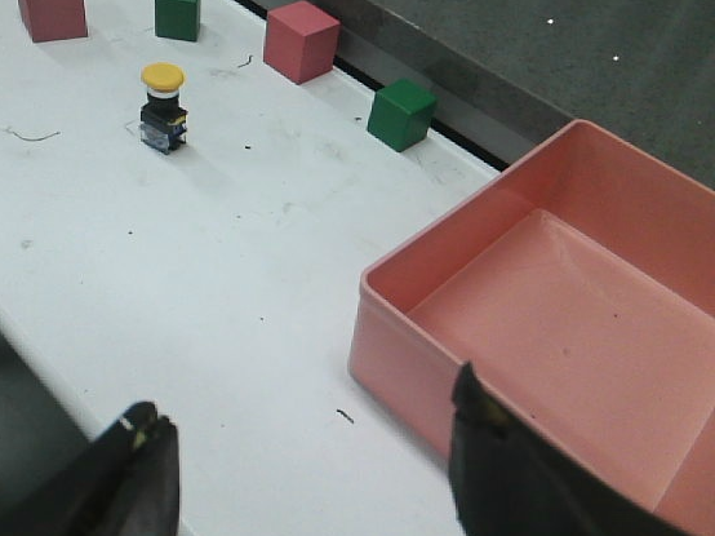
Panning which way, left or right, would carry the yellow cap @ <163, 76> out of view before it ever reaches the centre?
1: right 2: left
Answer:
1
Right or left: which direction should I push the large salmon-pink plastic bin @ <567, 280> to widen its gap from the photo's centre line?
1: right 2: left
Answer:
1
Suppose the large salmon-pink plastic bin @ <567, 280> and a cup placed at the exact middle of the image trade positions. Which way does the cup travel, right or left?
1: left 2: right
Answer:
2
Turned upside down by a half turn, would the image show the yellow cap @ <163, 76> in its right half?
1: no 2: yes
Answer:
2
